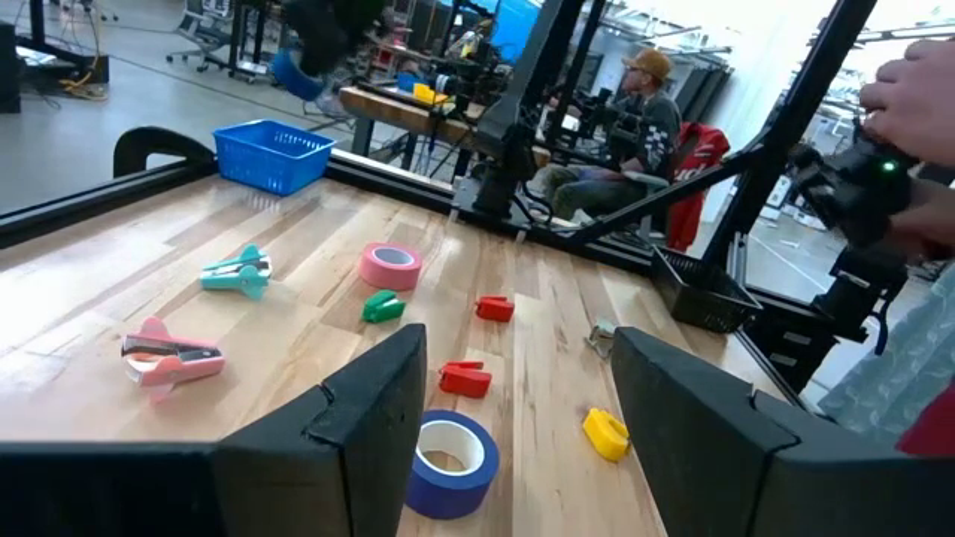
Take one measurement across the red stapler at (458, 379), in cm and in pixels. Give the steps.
Physical span: about 3.9 cm
Edges: (440, 379), (490, 379)
Span in the image = 490 - 440 = 50 px
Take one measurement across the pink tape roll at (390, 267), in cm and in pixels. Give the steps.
Physical span: about 6.4 cm
Edges: (360, 261), (420, 272)
Span in the image = sqrt((420 - 360)^2 + (272 - 261)^2) = 61 px
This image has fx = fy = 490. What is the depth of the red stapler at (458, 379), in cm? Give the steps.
Distance = focal length * physical span / span in the image = 490 * 3.9 / 50 = 38.2 cm
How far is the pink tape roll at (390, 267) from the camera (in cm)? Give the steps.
Distance = focal length * physical span / span in the image = 490 * 6.4 / 61 = 51.4 cm
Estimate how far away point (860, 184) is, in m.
0.367
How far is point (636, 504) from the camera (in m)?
0.335
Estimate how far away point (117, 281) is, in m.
0.389
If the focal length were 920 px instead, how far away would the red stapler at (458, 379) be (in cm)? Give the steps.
Distance = focal length * physical span / span in the image = 920 * 3.9 / 50 = 71.8 cm
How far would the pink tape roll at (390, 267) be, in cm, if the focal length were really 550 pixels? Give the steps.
Distance = focal length * physical span / span in the image = 550 * 6.4 / 61 = 57.7 cm
